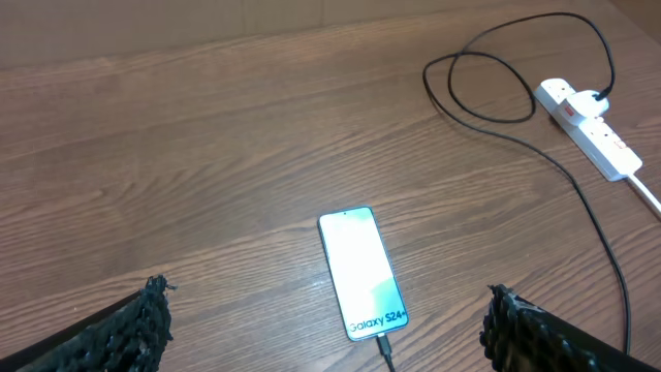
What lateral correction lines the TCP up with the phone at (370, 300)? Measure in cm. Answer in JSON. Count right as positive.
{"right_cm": 4.6}
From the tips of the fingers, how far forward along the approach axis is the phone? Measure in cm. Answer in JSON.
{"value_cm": 22.9}
